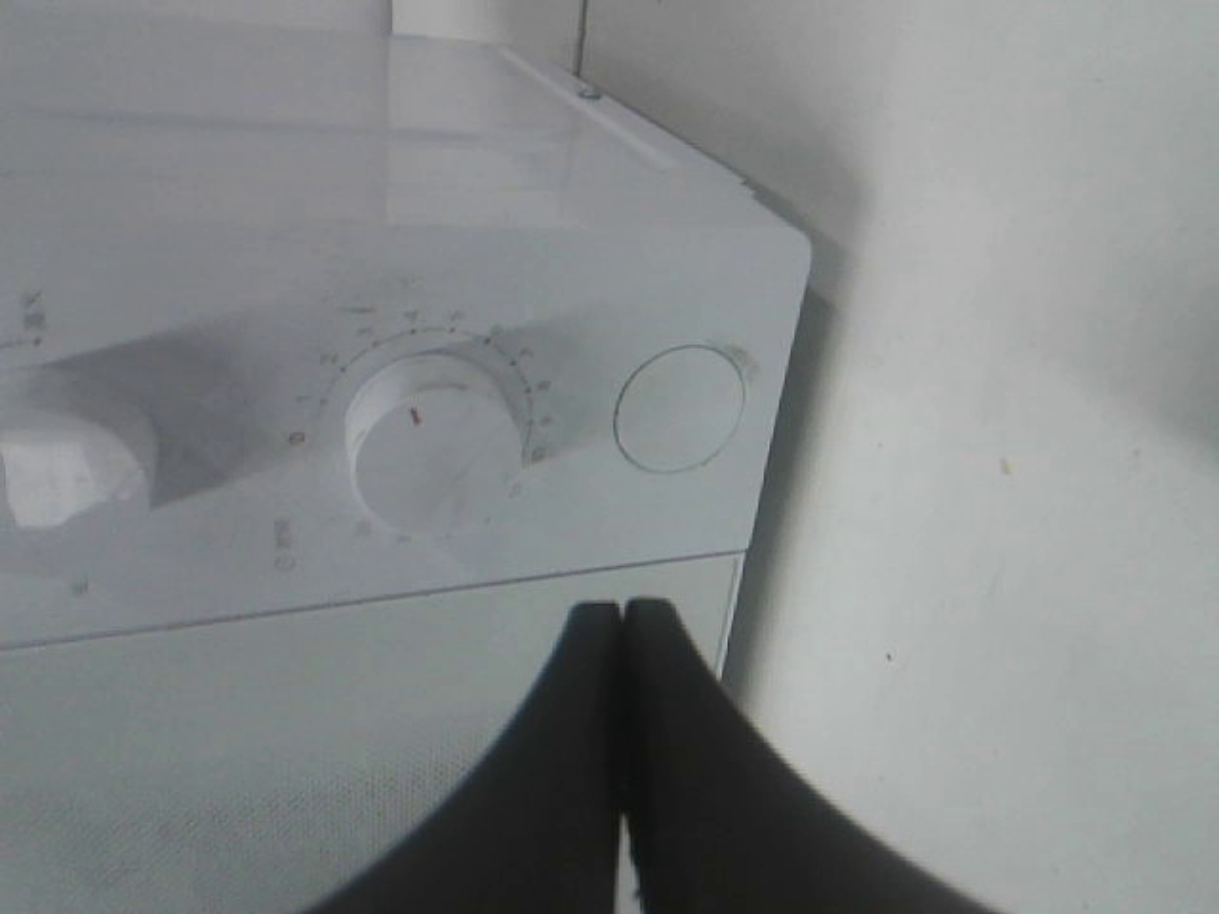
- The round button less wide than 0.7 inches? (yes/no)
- no
